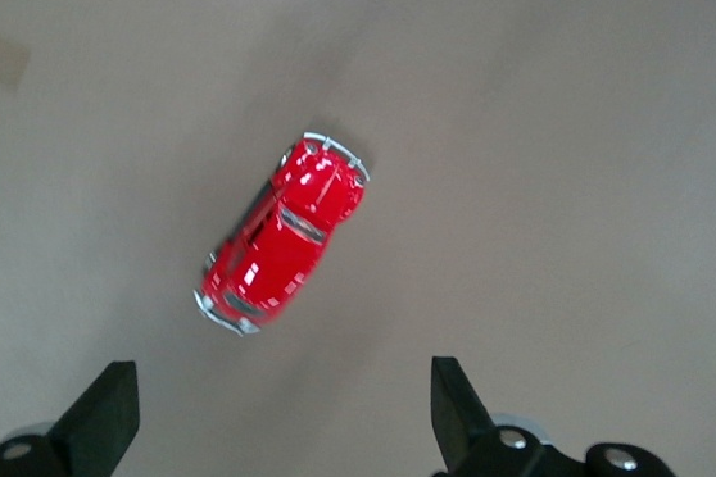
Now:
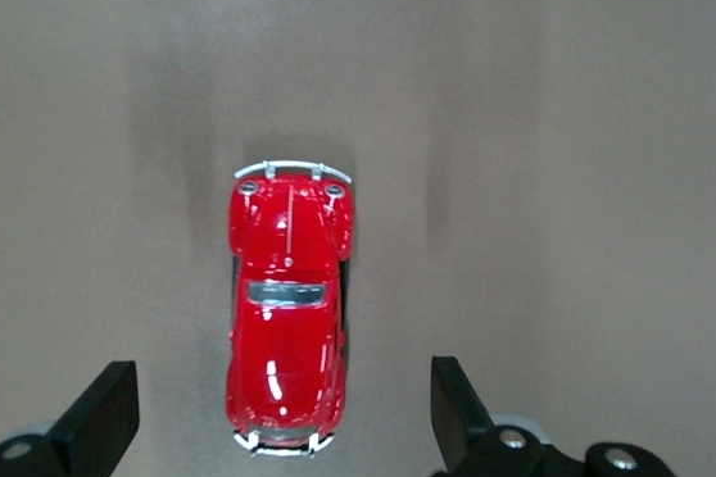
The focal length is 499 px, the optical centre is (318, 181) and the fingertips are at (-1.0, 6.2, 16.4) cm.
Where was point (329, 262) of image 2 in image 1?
[334, 222]
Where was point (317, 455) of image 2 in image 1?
[243, 335]
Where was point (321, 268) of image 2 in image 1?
[328, 223]
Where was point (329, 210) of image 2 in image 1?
[350, 191]
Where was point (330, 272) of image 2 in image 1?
[331, 228]
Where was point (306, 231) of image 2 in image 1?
[332, 196]
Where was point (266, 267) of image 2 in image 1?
[298, 204]
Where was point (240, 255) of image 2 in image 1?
[281, 187]
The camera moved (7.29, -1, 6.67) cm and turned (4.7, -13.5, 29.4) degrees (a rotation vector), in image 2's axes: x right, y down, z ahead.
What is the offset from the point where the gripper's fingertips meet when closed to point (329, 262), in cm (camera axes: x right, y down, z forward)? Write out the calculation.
Same point in image 1: (334, 222)
Lens distortion: small
Corrected for the turn = (334, 222) rotated by (-4.7, 13.5, -29.4) degrees = (480, 220)
Disparity in x = 480 − 329 = 151 px
Pixels from centre = 480 − 318 = 162 px
Depth = (focal length × move right − pixels from centre × move ahead) ÷ disparity = (499 × 7.29 − 162 × 6.67) ÷ 151 = (3637.71 − 1080.54) ÷ 151 = 2557.17 ÷ 151 = 16.9 cm
Right of the camera = (x − centre x) × depth ÷ focal length = (329 − 318) × 16.9 ÷ 499 = 0.4 cm
Down from the camera = (y − centre y) × depth ÷ focal length = (262 − 181) × 16.9 ÷ 499 = 2.7 cm
Offset = (right, down, depth) − fingertips = (0.4, 2.7, 16.9) − (-1.0, 6.2, 16.4) = (1.4, -3.5, 0.5) cm
Between the fingers? no
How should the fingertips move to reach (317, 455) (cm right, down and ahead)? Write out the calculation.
Same point in image 1: (243, 335)
Lens distortion: small
Corrected for the turn = (243, 335) rotated by (-4.7, 13.5, -29.4) degrees = (455, 369)
Disparity in x = 455 − 317 = 138 px
Pixels from centre = 455 − 318 = 137 px
Depth = (focal length × move right − pixels from centre × move ahead) ÷ disparity = (499 × 7.29 − 137 × 6.67) ÷ 138 = (3637.71 − 913.79) ÷ 138 = 2723.92 ÷ 138 = 19.7 cm
Right of the camera = (x − centre x) × depth ÷ focal length = (317 − 318) × 19.7 ÷ 499 = 0.0 cm
Down from the camera = (y − centre y) × depth ÷ focal length = (455 − 181) × 19.7 ÷ 499 = 10.8 cm
Offset = (right, down, depth) − fingertips = (0.0, 10.8, 19.7) − (-1.0, 6.2, 16.4) = (1.0, 4.6, 3.3) cm
Between the fingers? no
